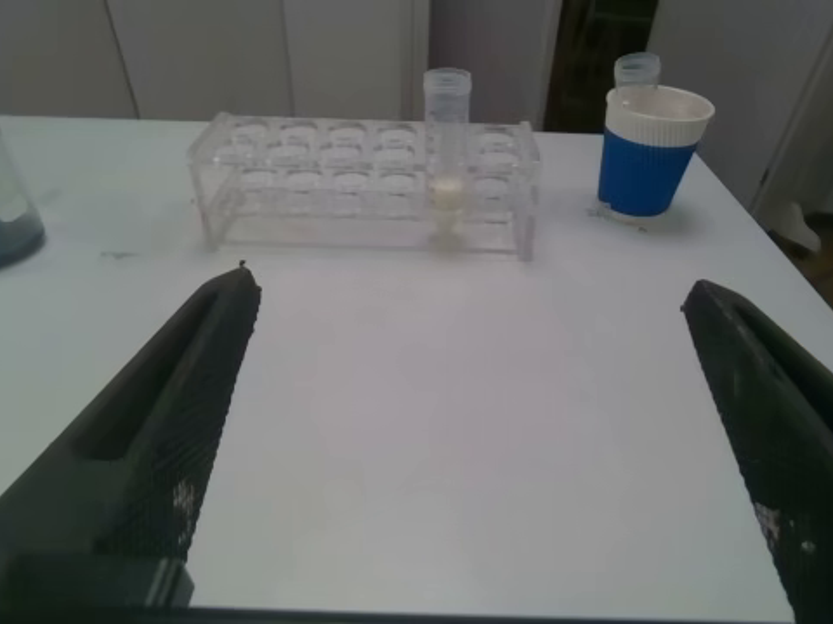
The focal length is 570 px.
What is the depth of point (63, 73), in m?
1.278
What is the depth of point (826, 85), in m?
1.360
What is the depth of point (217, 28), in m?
1.267
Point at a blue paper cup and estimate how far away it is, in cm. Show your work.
Location: (658, 115)
Endpoints: (649, 216), (662, 87)
Size in pixels = sqrt((662 - 649)**2 + (216 - 87)**2) = 130 px
Physical size ~ 9.8 cm
Distance from the camera = focal length * physical size / size in pixels = 570 * 9.8 / 130 = 43.0 cm
